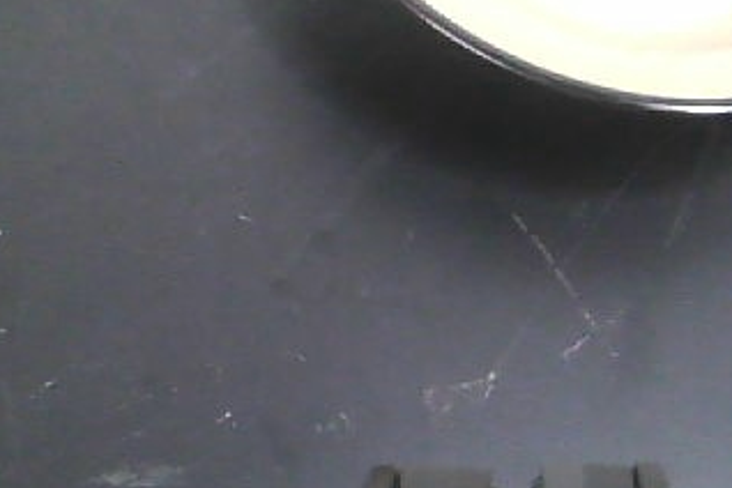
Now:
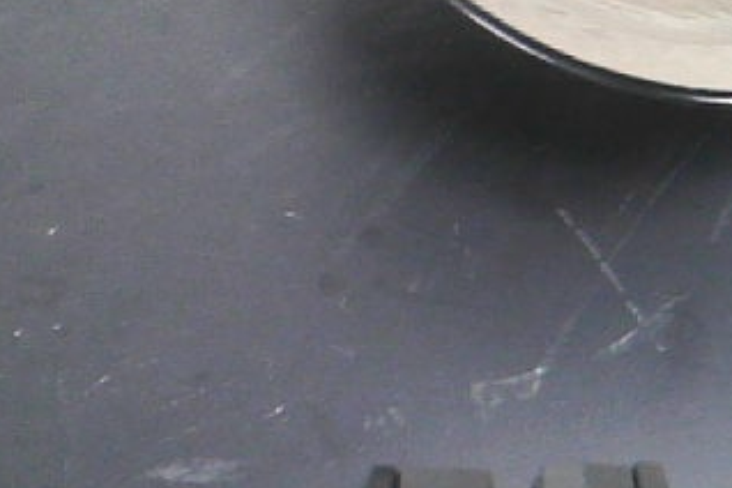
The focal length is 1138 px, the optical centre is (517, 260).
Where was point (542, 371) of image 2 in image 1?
[494, 377]
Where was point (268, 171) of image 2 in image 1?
[220, 174]
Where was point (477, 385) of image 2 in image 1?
[429, 390]
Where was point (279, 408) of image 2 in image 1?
[229, 413]
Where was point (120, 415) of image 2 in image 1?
[67, 419]
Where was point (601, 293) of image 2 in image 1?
[554, 299]
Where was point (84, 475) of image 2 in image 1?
[28, 480]
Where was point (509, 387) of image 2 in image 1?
[461, 393]
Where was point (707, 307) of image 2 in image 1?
[659, 314]
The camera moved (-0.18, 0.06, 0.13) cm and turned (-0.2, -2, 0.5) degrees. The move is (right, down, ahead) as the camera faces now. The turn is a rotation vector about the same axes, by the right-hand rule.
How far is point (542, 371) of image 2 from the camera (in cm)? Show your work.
Same point in image 1: (494, 377)
Lens distortion: small
Corrected for the turn = (494, 377) rotated by (0.2, 2, -0.5) degrees = (535, 373)
Parallax in x = 535 - 542 = -7 px, too small to triangulate
Estimated depth ≈ 32.8 cm
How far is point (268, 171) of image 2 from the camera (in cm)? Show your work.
Same point in image 1: (220, 174)
Lens distortion: small
Corrected for the turn = (220, 174) rotated by (0.2, 2, -0.5) degrees = (261, 173)
Parallax in x = 261 - 268 = -7 px, too small to triangulate
Estimated depth ≈ 34.8 cm
